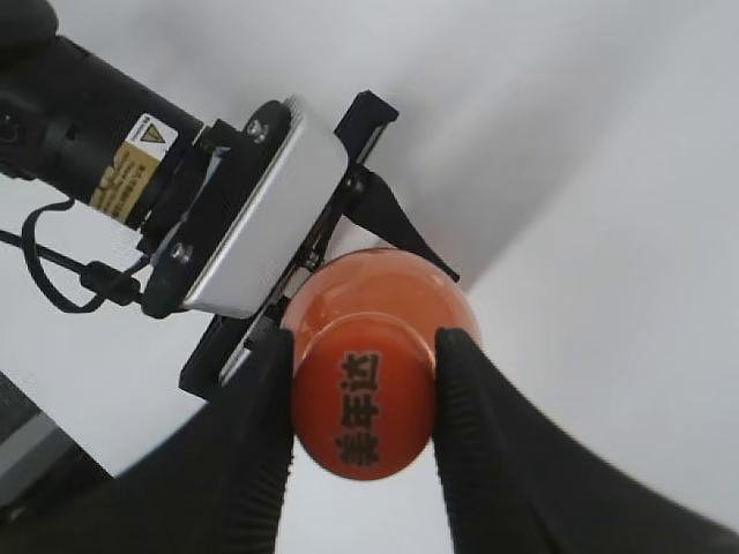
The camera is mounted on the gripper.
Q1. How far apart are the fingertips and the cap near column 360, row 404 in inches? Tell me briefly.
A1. It's 0.5 inches.

